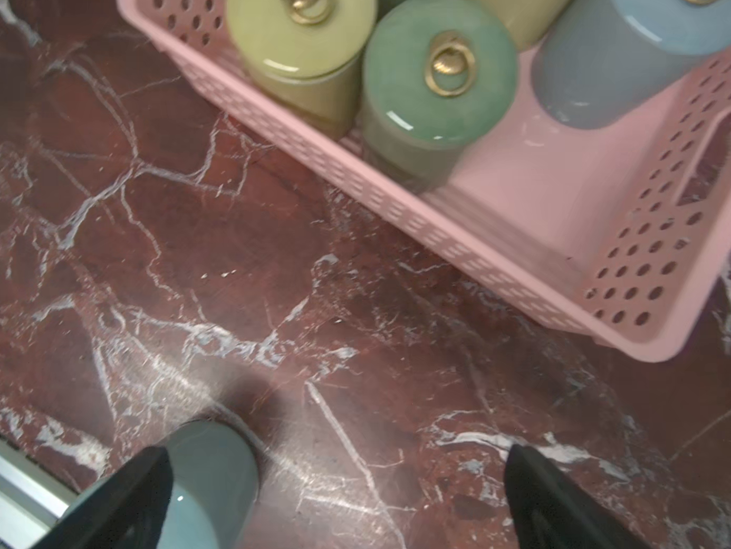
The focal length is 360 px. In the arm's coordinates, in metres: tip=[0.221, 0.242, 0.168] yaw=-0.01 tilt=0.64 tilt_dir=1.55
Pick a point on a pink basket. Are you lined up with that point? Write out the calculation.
Pink basket: at (593, 223)
Spot straight below the gripper: (336, 381)
Error right in the picture: about 0.187 m
Error up in the picture: about 0.106 m
Picture right, in the arm's axes = (cos(yaw), sin(yaw)) = (cos(-0.01), sin(-0.01)) = (1.000, -0.010)
Picture up, in the arm's axes = (-sin(yaw), cos(yaw)) = (0.010, 1.000)
Move = error right * picture right + error up * picture up = 0.187 * (1.000, -0.010) + 0.106 * (0.010, 1.000) = (0.188, 0.104) m
Goal = tip + move = (0.221, 0.242) + (0.188, 0.104) = (0.409, 0.346) m
Distance to move = sqrt(0.188^2 + 0.104^2) = 0.215 m
Lined up (within 0.02 m)? 0.215 >= 0.02, so no
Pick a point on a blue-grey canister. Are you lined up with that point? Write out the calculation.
Blue-grey canister: at (663, 5)
Spot straight below the gripper: (336, 381)
Error right in the picture: about 0.165 m
Error up in the picture: about 0.186 m
Picture right, in the arm's axes = (cos(yaw), sin(yaw)) = (cos(-0.01), sin(-0.01)) = (1.000, -0.010)
Picture up, in the arm's axes = (-sin(yaw), cos(yaw)) = (0.010, 1.000)
Move = error right * picture right + error up * picture up = 0.165 * (1.000, -0.010) + 0.186 * (0.010, 1.000) = (0.167, 0.184) m
Goal = tip + move = (0.221, 0.242) + (0.167, 0.184) = (0.388, 0.426) m
Distance to move = sqrt(0.167^2 + 0.184^2) = 0.248 m
Lined up (within 0.02 m)? 0.248 >= 0.02, so no
